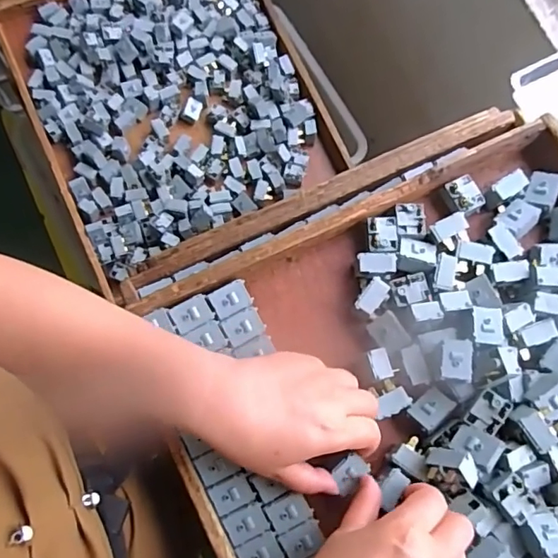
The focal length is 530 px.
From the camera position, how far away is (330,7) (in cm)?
119.0

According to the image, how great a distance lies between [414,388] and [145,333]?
208mm

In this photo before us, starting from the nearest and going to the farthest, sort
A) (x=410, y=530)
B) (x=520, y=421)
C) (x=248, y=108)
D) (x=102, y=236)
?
(x=410, y=530)
(x=520, y=421)
(x=102, y=236)
(x=248, y=108)

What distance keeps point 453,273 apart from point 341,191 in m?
0.12

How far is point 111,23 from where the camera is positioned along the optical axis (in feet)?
2.79

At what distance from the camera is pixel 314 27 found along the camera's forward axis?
1.24 meters

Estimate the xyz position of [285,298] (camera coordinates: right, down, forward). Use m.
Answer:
(0.005, 0.018, 0.443)

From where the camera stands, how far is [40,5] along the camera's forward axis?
0.86 metres

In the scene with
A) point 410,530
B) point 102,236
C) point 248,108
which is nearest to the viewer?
point 410,530

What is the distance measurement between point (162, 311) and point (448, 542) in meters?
0.25

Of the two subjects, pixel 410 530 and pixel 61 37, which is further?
pixel 61 37

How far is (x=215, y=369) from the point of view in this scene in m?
0.34

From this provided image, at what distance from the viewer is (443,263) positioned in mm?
434

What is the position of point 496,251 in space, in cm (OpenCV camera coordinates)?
(17.3, -1.9, 44.0)

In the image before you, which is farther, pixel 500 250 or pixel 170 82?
pixel 170 82

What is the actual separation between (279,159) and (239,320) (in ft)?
1.48

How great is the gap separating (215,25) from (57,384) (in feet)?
2.39

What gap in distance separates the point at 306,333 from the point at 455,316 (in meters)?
0.12

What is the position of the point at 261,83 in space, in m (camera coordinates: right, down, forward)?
(-0.029, -0.295, 0.859)

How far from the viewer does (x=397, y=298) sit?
0.43m

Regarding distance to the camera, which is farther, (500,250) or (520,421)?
(500,250)

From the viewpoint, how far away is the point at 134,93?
0.83 metres

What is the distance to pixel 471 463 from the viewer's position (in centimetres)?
35.8
